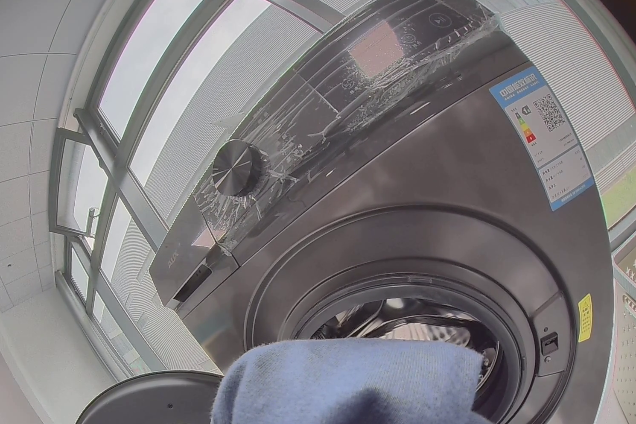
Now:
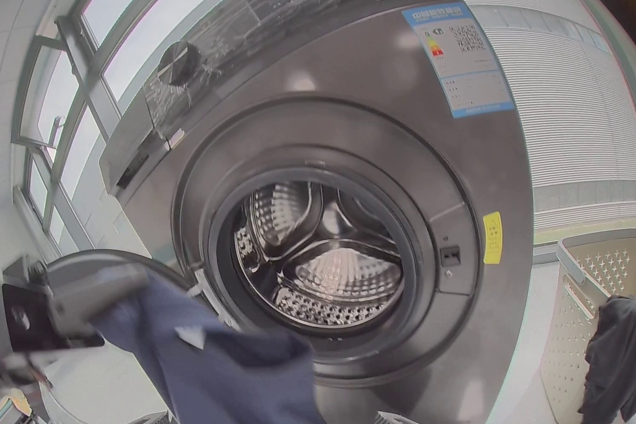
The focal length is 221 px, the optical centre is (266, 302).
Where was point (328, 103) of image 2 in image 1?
[424, 212]
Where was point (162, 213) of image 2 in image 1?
[231, 329]
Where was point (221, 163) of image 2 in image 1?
[301, 282]
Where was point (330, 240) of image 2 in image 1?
[397, 319]
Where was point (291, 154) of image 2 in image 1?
[385, 269]
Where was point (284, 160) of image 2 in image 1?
[377, 276]
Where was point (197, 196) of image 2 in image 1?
[273, 314]
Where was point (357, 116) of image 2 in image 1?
[457, 222]
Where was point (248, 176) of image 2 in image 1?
[336, 295]
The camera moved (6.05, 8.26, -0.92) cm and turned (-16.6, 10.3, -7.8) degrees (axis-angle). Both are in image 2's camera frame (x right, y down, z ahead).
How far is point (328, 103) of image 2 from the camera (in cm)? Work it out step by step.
In image 1: (424, 212)
Lens distortion: too large to triangulate
Depth by eye ≈ 16.1 cm
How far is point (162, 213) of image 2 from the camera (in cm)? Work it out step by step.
In image 1: (231, 329)
Lens distortion: too large to triangulate
Depth by eye ≈ 34.1 cm
